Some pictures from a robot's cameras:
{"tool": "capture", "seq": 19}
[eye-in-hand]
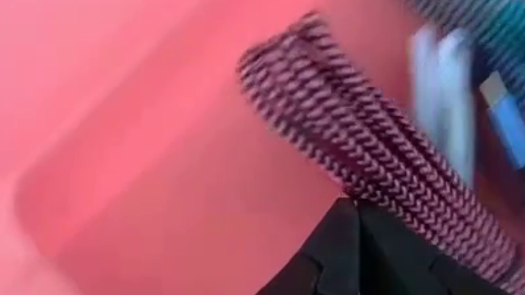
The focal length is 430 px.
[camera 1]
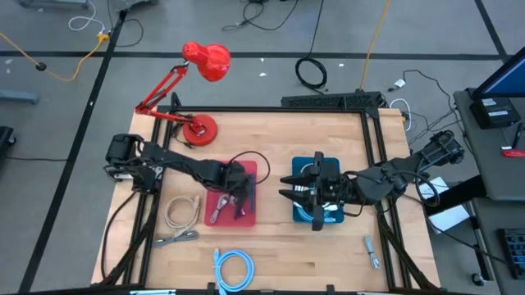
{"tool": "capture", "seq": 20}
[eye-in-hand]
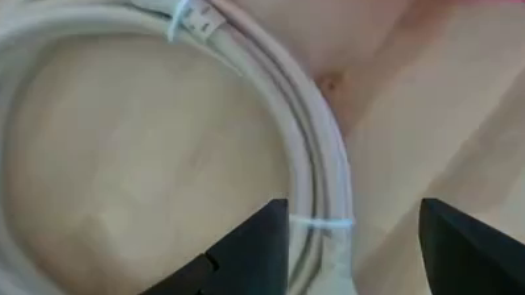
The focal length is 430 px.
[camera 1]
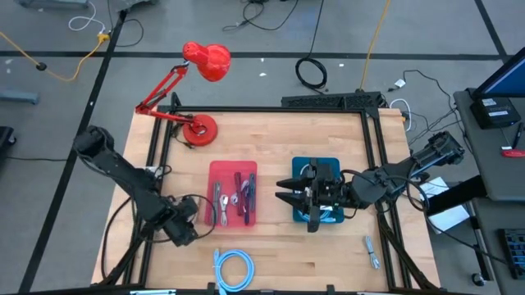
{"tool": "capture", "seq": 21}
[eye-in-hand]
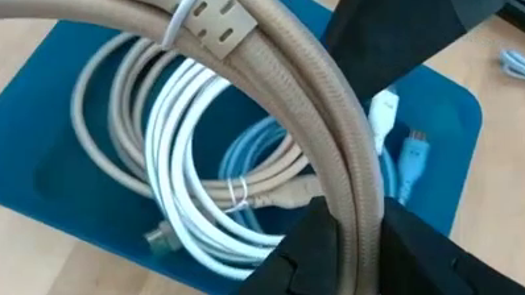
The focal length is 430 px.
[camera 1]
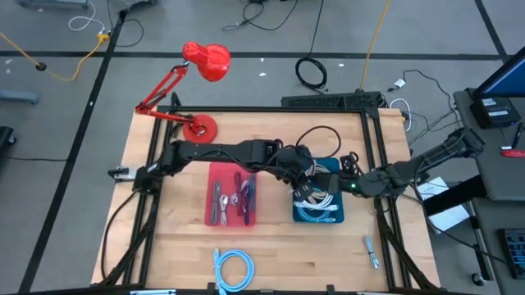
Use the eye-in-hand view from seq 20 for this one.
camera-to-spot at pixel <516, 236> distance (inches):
6.2
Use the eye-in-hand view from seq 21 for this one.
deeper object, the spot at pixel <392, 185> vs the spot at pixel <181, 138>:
spot at pixel <392, 185>
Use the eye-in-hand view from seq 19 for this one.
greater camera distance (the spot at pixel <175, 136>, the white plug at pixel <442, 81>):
spot at pixel <175, 136>
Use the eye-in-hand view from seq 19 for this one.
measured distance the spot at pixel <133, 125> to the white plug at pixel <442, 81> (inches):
3.7
